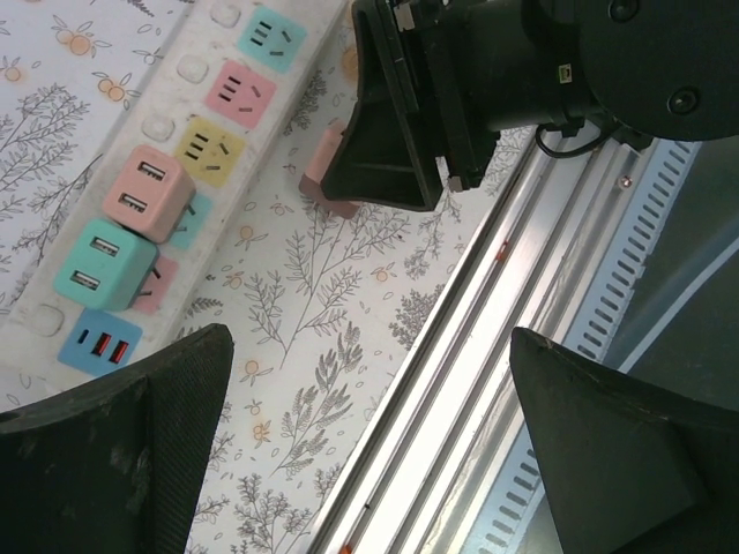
The metal rail at pixel [485, 312] is at a depth of 34 cm.
The teal cube at pixel [104, 263] is at a depth of 21 cm.
The spot at pixel [650, 489] is at a depth of 7 cm.
The spot at pixel [341, 30] is at a depth of 32 cm.
The spot at pixel [203, 159] is at a depth of 27 cm.
The spot at pixel [81, 338] is at a depth of 25 cm.
From the lens, the spot at pixel [67, 479] is about 7 cm away.
